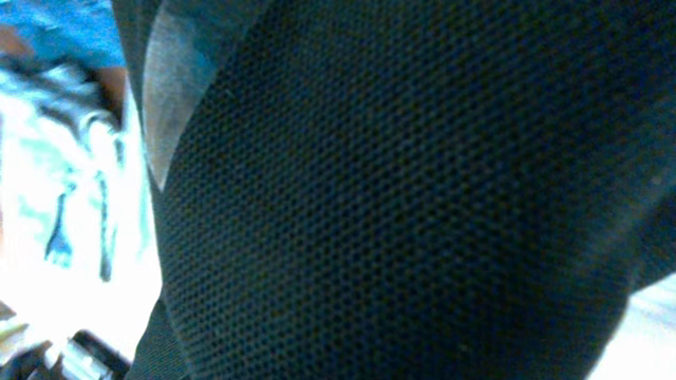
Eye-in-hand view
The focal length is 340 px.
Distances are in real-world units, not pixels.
dist the point at x=584, y=68 to the point at x=360, y=285? Roughly is fine.
Answer: Around 5 cm
Estimate the camera's range to the point at x=48, y=169. Roughly is fine.
Answer: Around 46 cm
Give me the range from the camera to the point at x=267, y=135. Roughly is fine.
Answer: Around 7 cm
What's the camera's distance to the point at x=360, y=285? Roughly is fine.
Answer: Around 6 cm
Work out how far the point at x=584, y=68 is from the camera's viewpoint. Roughly is fine.
Answer: Around 5 cm
Estimate how far from the lens the point at x=345, y=92 is. Roughly is fine.
Answer: Around 6 cm
Tell me the distance from the viewpoint to the point at x=321, y=245. Roughly is fine.
Answer: Around 6 cm
Depth to the point at x=270, y=308, please. Roughly is fine.
Answer: Around 6 cm
